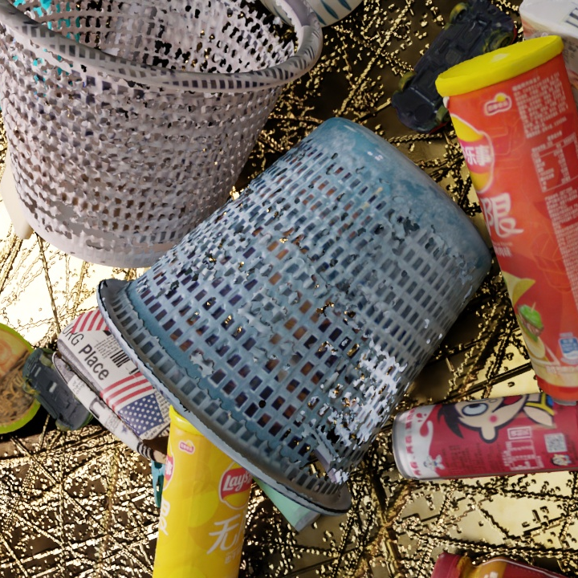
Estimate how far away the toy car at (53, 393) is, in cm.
69.6
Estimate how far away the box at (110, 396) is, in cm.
63.6
